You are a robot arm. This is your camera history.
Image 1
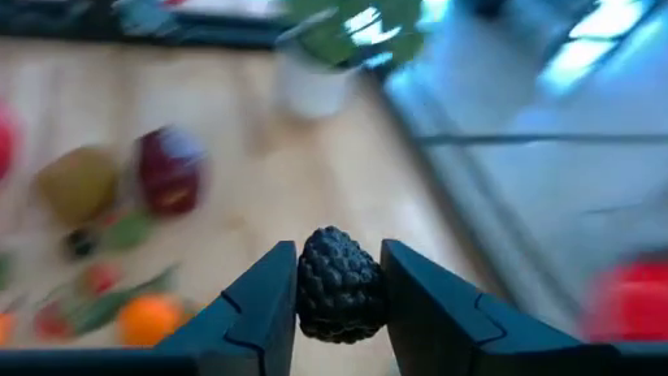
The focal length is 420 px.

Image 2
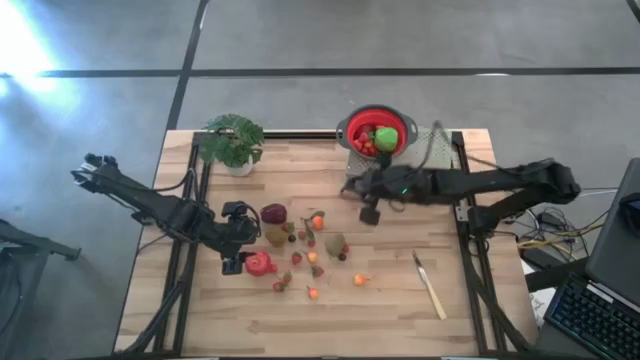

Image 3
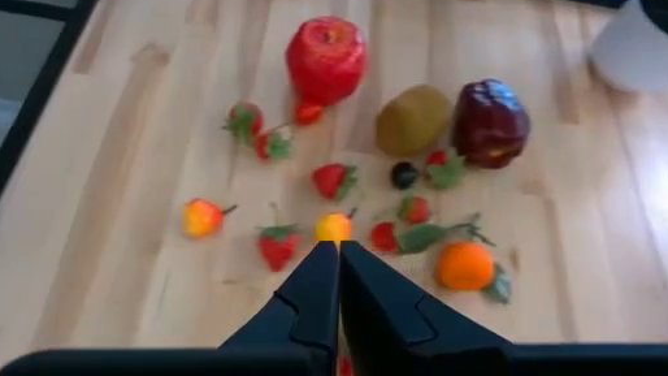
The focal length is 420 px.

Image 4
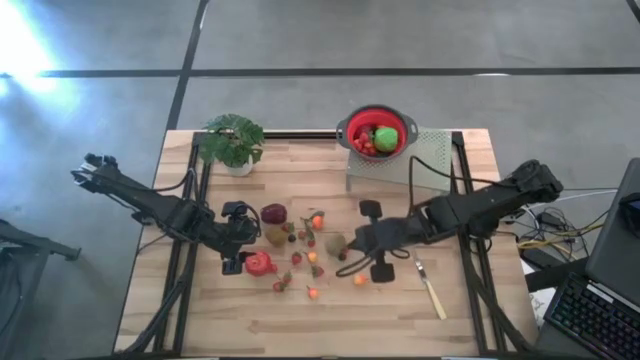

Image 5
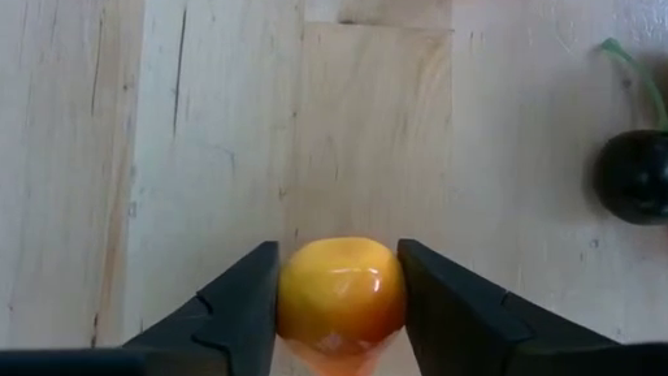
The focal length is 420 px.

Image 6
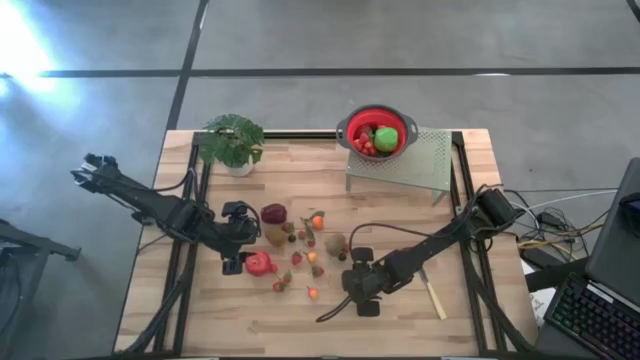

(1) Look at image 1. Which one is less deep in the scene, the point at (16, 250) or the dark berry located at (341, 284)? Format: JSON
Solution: {"value": "dark berry located at (341, 284)"}
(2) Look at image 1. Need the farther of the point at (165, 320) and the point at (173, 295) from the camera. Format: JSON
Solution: {"value": "point at (173, 295)"}
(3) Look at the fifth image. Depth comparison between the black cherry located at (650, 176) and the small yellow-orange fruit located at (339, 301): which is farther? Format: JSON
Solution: {"value": "black cherry"}
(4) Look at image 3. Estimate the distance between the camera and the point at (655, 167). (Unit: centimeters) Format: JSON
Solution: {"value_cm": 46.1}
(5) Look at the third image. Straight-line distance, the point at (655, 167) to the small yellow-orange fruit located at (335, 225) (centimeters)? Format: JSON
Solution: {"value_cm": 35.7}
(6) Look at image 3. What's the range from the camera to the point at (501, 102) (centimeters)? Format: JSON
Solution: {"value_cm": 38.8}
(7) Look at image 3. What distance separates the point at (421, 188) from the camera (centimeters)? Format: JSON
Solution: {"value_cm": 40.1}
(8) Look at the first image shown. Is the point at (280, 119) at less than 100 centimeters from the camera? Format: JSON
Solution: {"value": true}
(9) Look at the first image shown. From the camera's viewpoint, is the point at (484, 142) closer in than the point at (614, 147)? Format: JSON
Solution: {"value": true}
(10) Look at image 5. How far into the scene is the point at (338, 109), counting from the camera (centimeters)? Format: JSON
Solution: {"value_cm": 12.1}
